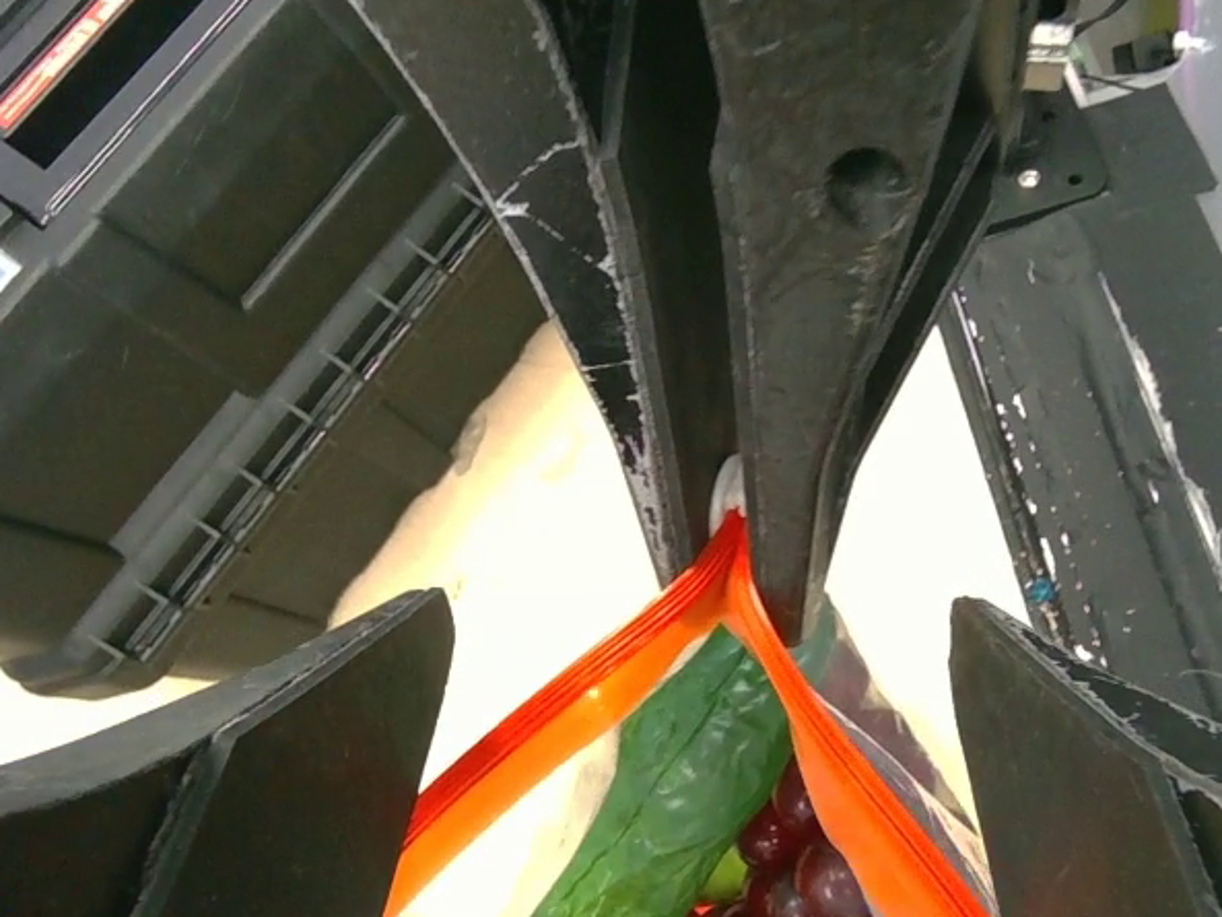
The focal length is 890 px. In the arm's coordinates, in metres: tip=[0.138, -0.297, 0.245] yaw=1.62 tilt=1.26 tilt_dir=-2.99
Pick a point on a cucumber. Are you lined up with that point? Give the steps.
Cucumber: pixel (707, 796)
Spot straight below the gripper: (696, 618)
Error right in the picture ~ -0.013 m
Error up in the picture ~ -0.025 m
Picture right, in the arm's axes = (cos(yaw), sin(yaw)) = (cos(1.62), sin(1.62)) = (-0.049, 0.999)
Picture up, in the arm's axes = (-sin(yaw), cos(yaw)) = (-0.999, -0.049)
Move = error right * picture right + error up * picture up = -0.013 * (-0.049, 0.999) + (-0.025) * (-0.999, -0.049) = (0.026, -0.012) m
Goal = tip + move = (0.138, -0.297) + (0.026, -0.012) = (0.164, -0.309) m
Length of the move = sqrt(0.026**2 + (-0.012)**2) = 0.029 m
Lined up (within 0.02 m)? 0.029 >= 0.02, so no
